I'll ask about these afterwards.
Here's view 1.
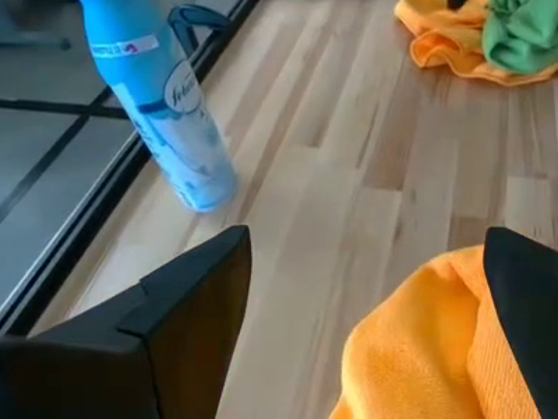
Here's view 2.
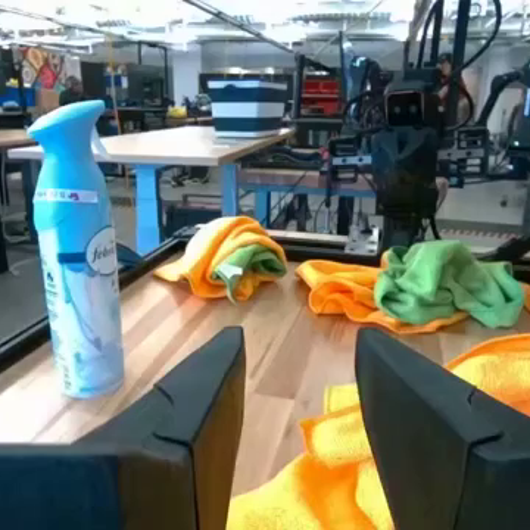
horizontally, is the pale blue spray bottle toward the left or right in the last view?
Left.
